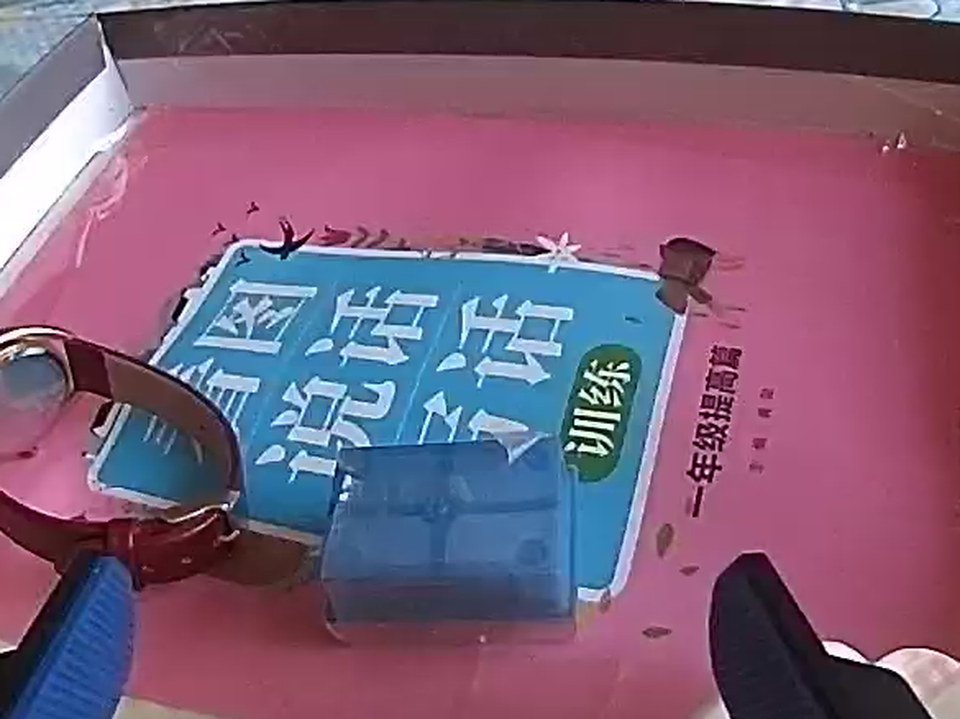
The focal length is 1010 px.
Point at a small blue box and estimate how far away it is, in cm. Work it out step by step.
Position in the image: (443, 537)
Endpoints: (324, 540), (571, 540)
Size in the image = 571 - 324 = 247 px
Real size ≈ 4.1 cm
Depth = focal length · real size / size in the image = 1010 · 4.1 / 247 = 16.8 cm
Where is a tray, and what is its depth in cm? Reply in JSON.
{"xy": [862, 270], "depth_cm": 21.9}
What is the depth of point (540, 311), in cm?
22.5
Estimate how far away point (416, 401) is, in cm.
21.3
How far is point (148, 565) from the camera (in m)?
0.18
